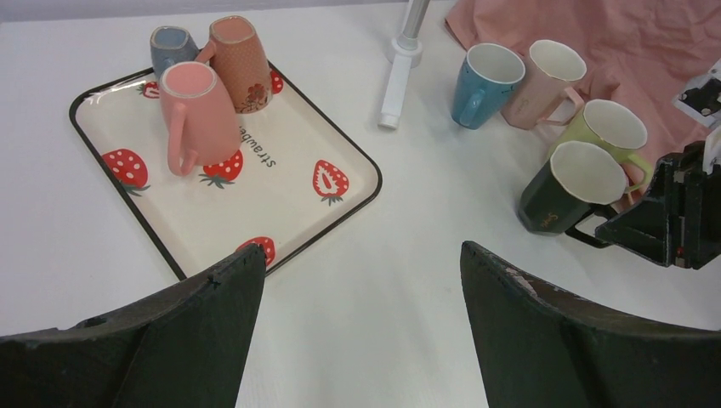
Which half of the photo would a careless crop have to discard to lose the pink mug near (196,105), left or right? Answer: Left
Does the right half of the photo contain more or less of the pink mug near (196,105) than the left half? Answer: Less
Suppose the picture is drawn on a screen starting at its bottom row. Which shows up first, the black mug near (579,183) or the pink mug near (196,105)? Answer: The black mug
